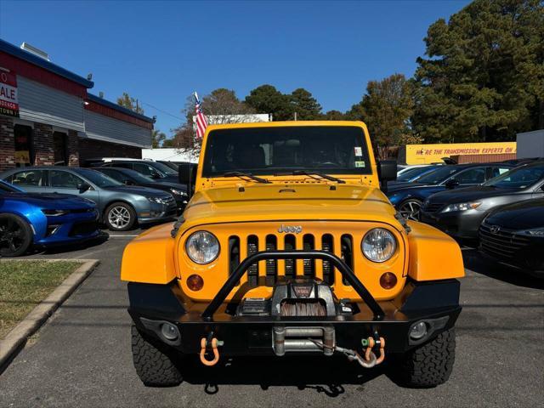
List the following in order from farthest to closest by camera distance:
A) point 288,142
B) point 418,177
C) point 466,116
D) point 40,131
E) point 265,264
point 466,116 > point 40,131 > point 418,177 > point 288,142 > point 265,264

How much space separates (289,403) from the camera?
2951 millimetres

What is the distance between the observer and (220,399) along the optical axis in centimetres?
300

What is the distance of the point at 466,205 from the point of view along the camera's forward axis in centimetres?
763

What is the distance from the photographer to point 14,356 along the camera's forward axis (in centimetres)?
365

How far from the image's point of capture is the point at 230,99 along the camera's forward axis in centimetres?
3897

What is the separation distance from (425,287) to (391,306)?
0.73 feet

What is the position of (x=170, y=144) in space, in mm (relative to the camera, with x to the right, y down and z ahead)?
(-16362, -9516, 74375)

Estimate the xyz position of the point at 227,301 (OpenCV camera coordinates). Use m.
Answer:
(-0.27, 0.59, 2.78)

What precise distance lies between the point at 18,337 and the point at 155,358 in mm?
1594

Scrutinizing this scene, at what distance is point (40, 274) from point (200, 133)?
7.80 metres

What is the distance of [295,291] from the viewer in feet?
8.38

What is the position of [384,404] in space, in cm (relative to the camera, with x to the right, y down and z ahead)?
(71, 126, 291)

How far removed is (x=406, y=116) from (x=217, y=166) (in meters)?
40.8

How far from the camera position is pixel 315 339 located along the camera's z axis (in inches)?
96.7

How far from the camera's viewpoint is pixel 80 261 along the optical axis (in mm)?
6586

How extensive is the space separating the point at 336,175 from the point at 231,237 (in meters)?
1.56

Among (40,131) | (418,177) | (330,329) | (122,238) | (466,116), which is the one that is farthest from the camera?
(466,116)

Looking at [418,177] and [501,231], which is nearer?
[501,231]

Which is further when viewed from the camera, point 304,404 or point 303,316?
point 304,404

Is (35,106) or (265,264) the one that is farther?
(35,106)

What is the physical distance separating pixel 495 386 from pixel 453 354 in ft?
1.57

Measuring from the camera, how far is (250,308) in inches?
102
